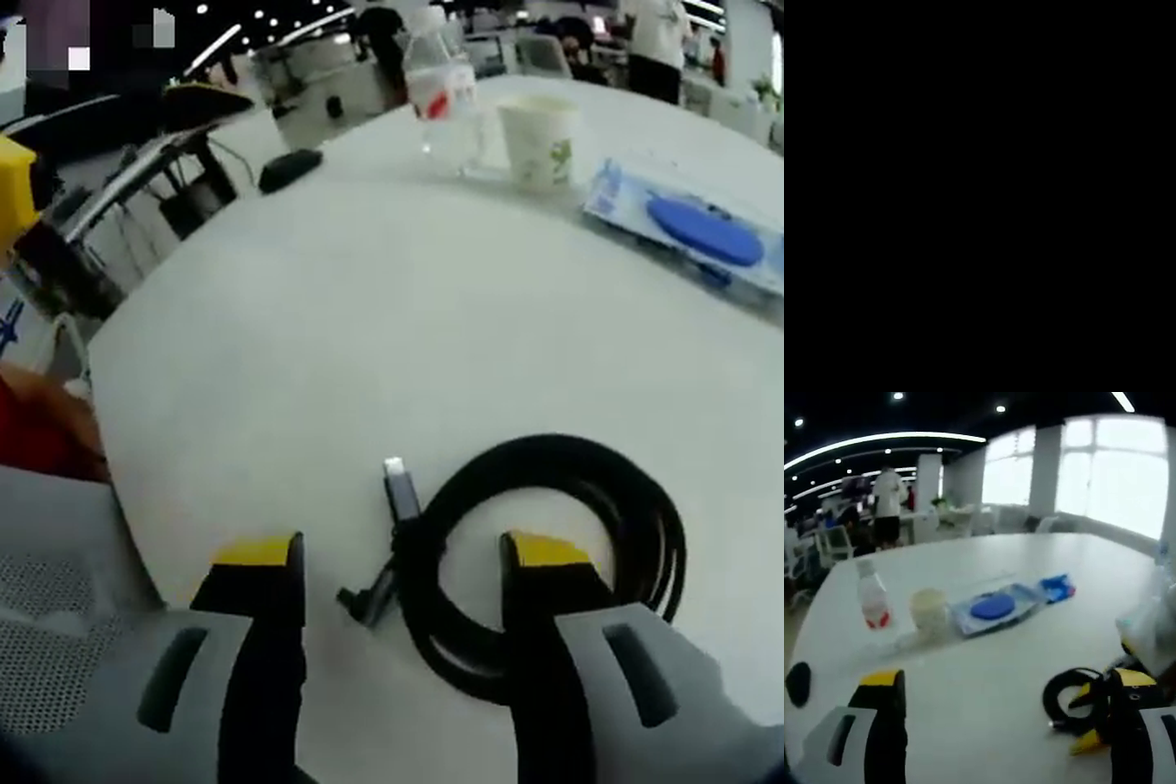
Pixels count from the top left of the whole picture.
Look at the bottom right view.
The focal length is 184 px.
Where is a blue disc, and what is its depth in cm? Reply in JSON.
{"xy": [995, 606], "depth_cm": 41.6}
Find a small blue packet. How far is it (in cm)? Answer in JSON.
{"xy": [1058, 588], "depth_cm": 52.5}
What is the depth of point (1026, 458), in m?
2.82
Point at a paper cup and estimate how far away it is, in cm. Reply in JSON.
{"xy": [929, 612], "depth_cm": 28.9}
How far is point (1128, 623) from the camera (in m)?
0.13
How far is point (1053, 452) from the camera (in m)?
2.30
